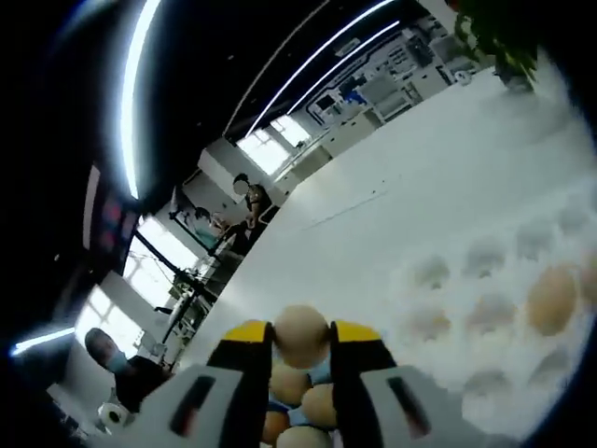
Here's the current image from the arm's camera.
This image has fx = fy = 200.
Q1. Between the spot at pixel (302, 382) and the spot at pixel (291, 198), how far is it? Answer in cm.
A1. 101 cm.

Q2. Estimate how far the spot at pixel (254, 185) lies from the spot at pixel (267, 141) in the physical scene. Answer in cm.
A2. 433 cm.

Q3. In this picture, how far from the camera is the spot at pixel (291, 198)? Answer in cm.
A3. 110 cm.

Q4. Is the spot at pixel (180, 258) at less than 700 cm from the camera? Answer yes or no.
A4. Yes.

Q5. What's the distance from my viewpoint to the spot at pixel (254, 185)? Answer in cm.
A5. 243 cm.

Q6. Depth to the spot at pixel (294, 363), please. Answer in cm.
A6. 10 cm.

